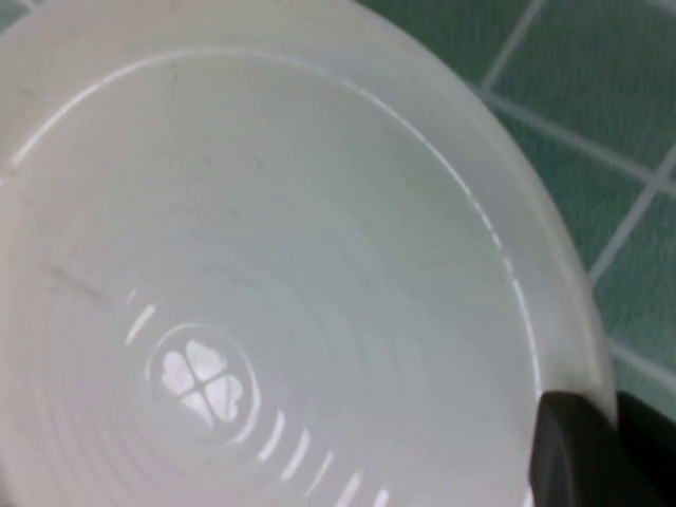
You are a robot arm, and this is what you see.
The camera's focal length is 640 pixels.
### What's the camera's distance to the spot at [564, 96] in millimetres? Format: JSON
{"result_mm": 188}

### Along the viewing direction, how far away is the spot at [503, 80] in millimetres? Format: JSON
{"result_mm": 193}

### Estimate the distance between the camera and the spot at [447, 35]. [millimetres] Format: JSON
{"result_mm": 199}

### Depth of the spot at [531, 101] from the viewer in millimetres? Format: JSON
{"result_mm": 190}

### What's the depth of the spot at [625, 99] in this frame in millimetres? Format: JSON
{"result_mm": 182}

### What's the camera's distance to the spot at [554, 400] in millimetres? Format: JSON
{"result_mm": 108}

